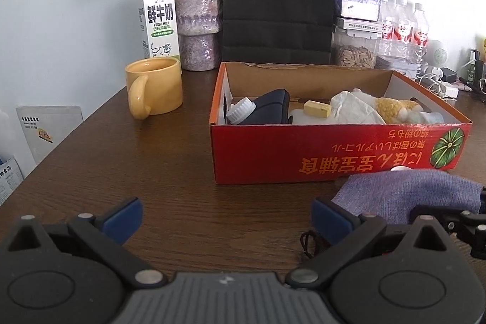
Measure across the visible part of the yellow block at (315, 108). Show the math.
Real size ≈ 3.3 cm
Endpoints: (303, 106), (329, 112)
Apparent size = sqrt((329 - 303)^2 + (112 - 106)^2) = 27 px
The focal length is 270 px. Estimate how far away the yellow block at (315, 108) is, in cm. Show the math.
Distance = focal length * real size / apparent size = 270 * 3.3 / 27 = 33.0 cm
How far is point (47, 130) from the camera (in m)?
0.963
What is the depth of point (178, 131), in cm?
38.2
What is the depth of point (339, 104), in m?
0.350
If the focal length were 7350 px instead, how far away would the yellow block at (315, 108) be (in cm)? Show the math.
Distance = focal length * real size / apparent size = 7350 * 3.3 / 27 = 898.3 cm
